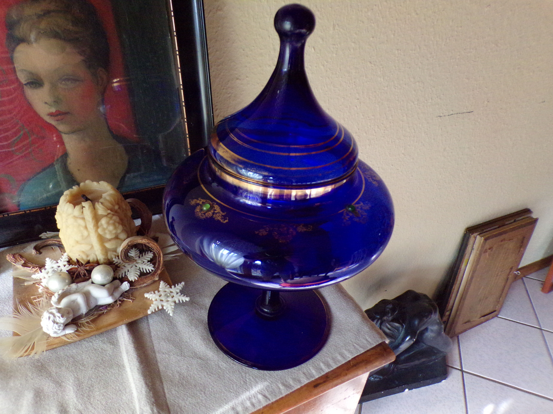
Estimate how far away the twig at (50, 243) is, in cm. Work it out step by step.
Endpoints: (33, 249), (61, 241)
Physical size ≈ 3.2 cm
Apparent size = √((61 - 33)² + (249 - 241)²) = 29 px
Focal length ≈ 380 px
Distance = focal length × physical size / apparent size = 380 × 3.2 / 29 = 41.9 cm
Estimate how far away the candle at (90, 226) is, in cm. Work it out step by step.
Endpoints: (99, 181), (99, 263)
Physical size ≈ 8.9 cm
Apparent size = 263 - 181 = 82 px
Distance = focal length × physical size / apparent size = 380 × 8.9 / 82 = 41.2 cm
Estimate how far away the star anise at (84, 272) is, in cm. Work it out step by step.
Endpoints: (68, 264), (98, 264)
Physical size ≈ 3.0 cm
Apparent size = 98 - 68 = 30 px
Distance = focal length × physical size / apparent size = 380 × 3.0 / 30 = 38.0 cm
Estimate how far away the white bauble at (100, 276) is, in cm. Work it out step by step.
Endpoints: (90, 275), (113, 275)
Physical size ≈ 2.2 cm
Apparent size = 113 - 90 = 23 px
Distance = focal length × physical size / apparent size = 380 × 2.2 / 23 = 36.3 cm
